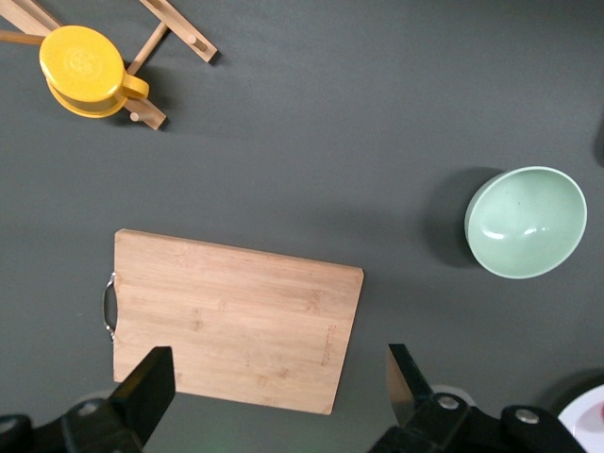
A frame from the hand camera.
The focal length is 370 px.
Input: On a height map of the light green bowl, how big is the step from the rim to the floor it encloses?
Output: Roughly 0.048 m.
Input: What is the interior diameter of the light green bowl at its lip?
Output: Roughly 0.125 m.
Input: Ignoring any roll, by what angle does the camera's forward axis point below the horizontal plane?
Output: Roughly 74 deg.
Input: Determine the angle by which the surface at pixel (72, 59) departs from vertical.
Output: Roughly 61 deg.
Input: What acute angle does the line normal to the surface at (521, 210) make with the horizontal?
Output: Roughly 78 deg.
